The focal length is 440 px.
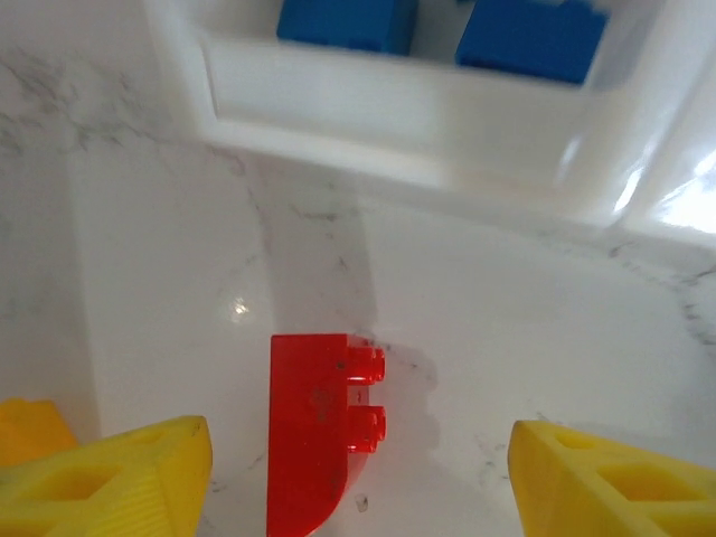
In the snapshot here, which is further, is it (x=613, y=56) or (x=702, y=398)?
(x=702, y=398)

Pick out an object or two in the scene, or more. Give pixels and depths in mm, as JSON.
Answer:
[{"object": "containers", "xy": [392, 105], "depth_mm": 102}, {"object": "red lego", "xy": [320, 436], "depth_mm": 101}]

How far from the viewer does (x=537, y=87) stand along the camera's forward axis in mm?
91

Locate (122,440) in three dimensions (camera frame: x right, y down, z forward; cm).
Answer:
(-4.2, 3.0, 7.8)

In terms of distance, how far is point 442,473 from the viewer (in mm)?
123

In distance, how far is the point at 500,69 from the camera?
10.8 cm

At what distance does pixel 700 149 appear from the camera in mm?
83

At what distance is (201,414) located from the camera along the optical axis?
140 millimetres

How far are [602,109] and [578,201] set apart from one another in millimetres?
21

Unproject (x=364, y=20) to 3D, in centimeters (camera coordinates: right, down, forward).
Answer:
(0.2, -6.7, 11.6)

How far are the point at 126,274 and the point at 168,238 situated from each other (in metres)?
0.020

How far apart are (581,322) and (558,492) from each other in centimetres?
6.3

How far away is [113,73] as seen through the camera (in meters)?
0.173

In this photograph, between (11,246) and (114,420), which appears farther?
(11,246)

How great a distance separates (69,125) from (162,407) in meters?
0.117

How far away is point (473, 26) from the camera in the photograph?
0.110 metres

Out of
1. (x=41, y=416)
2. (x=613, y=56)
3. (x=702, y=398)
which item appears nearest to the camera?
(x=613, y=56)

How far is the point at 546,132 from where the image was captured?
94mm
